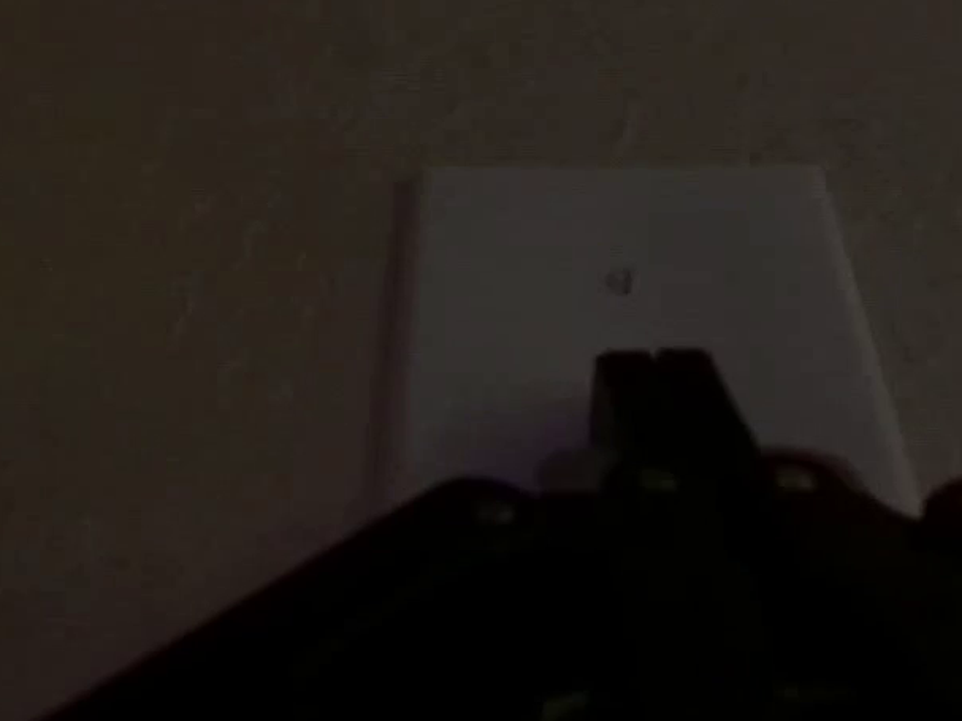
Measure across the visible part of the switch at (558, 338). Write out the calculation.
Actual size ≈ 8.2 cm
Edges: (385, 338), (872, 338)
Size in pixels = 872 − 385 = 487 px
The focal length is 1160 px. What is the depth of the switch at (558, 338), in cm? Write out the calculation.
Distance from the camera = focal length × actual size / size in pixels = 1160 × 8.2 / 487 = 19.5 cm
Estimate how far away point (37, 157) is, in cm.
23.8
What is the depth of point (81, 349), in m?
0.202
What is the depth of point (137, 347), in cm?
20.2
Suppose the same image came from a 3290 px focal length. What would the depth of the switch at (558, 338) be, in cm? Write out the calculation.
Distance from the camera = focal length × actual size / size in pixels = 3290 × 8.2 / 487 = 55.4 cm
